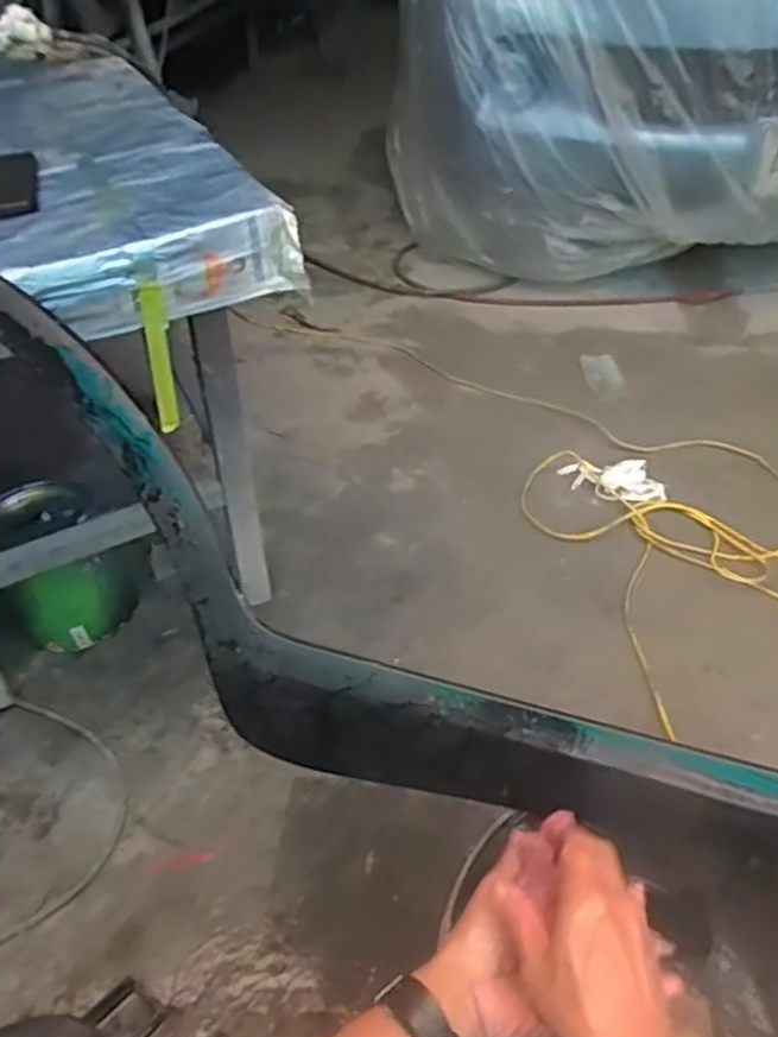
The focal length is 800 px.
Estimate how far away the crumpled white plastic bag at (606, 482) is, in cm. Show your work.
Endpoints: (556, 471), (666, 498)
Actual size ≈ 20.8 cm
Size in pixels = sqrt((666 - 556)^2 + (498 - 471)^2) = 113 px
Depth = focal length * actual size / size in pixels = 800 * 20.8 / 113 = 147.3 cm
